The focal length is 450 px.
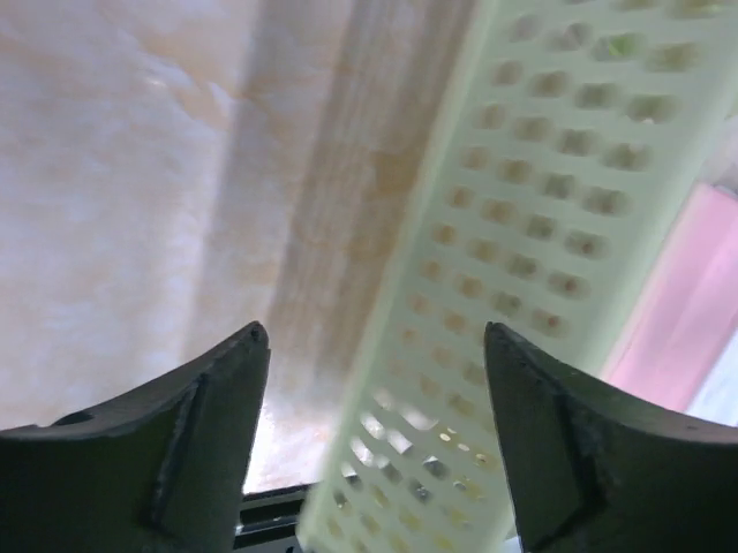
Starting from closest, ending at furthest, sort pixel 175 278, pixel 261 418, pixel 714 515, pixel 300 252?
1. pixel 714 515
2. pixel 175 278
3. pixel 300 252
4. pixel 261 418

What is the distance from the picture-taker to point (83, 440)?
57 millimetres

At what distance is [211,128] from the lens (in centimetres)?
21.0

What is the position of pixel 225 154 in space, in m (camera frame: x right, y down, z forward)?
(-0.072, -0.059, 0.217)

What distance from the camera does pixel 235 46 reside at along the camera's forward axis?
20.1 centimetres

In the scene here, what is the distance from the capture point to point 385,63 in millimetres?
238

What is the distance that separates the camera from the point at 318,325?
0.287m

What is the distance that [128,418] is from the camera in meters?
0.074

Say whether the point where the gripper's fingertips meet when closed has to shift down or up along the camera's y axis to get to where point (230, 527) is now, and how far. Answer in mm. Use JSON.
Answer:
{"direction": "down", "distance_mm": 43}

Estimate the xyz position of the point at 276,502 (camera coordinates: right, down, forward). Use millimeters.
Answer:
(-72, 165, 328)

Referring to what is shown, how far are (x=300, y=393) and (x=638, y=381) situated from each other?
0.883 feet

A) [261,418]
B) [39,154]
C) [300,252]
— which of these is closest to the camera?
[39,154]

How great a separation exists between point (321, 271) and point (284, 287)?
2.4 centimetres

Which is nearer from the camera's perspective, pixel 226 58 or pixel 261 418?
pixel 226 58

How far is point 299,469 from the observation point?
0.333 meters

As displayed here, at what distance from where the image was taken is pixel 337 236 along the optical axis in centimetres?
26.7

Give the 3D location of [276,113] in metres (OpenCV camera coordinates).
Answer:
(-0.049, -0.081, 0.221)

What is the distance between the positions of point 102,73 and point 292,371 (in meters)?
0.190

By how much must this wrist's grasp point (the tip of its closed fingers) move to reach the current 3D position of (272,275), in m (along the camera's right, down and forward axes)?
(-0.059, -0.020, 0.107)

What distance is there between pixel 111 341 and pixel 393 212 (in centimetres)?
17.1

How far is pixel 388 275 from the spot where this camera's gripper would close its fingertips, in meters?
0.149

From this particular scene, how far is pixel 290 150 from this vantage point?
0.761ft

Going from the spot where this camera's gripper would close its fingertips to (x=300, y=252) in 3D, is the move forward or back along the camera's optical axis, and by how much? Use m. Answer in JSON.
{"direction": "forward", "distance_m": 0.110}

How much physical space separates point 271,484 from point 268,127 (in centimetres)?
24.9

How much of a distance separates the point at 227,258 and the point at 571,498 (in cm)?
20.1

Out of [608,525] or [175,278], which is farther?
[175,278]
